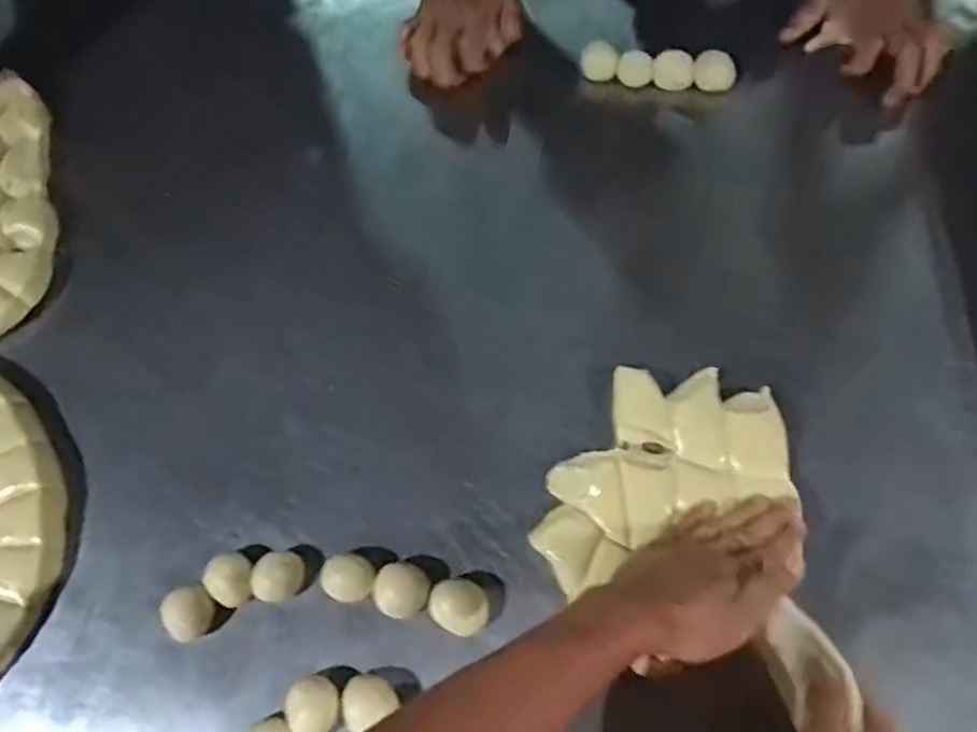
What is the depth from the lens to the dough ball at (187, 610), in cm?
53.1
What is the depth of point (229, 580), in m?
0.527
